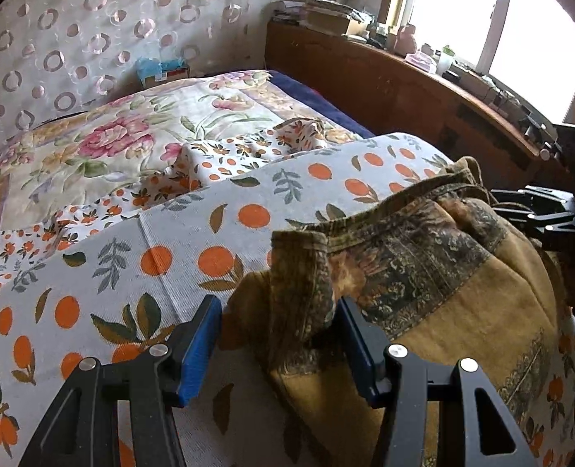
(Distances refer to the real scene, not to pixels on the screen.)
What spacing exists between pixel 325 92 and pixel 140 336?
1698 mm

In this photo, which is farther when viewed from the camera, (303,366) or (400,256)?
(400,256)

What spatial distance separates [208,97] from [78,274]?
0.921 metres

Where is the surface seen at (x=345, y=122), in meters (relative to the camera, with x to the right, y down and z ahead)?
(0.212, -0.406, 0.860)

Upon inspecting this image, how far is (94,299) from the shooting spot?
0.363ft

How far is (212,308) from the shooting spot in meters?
0.106

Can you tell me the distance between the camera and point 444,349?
101 millimetres

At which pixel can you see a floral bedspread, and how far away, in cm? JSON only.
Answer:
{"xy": [118, 135], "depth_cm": 65.2}

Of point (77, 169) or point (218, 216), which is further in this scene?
point (77, 169)

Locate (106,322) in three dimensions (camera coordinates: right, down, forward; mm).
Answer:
(-96, 46, 105)

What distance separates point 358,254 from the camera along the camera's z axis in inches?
5.55

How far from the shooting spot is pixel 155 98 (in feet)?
2.702

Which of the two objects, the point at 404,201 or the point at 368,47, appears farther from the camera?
the point at 368,47

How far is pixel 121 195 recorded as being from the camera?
0.510m

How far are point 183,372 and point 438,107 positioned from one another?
4.502 feet

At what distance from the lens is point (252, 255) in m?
0.146

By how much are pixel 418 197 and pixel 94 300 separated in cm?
21.1

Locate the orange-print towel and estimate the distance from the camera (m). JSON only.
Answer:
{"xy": [186, 251], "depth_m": 0.141}

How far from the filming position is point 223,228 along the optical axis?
15.6cm

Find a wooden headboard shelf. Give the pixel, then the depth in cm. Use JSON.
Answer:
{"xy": [408, 73], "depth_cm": 100.3}

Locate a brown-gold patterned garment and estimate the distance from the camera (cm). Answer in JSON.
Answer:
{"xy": [429, 292], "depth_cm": 12.1}
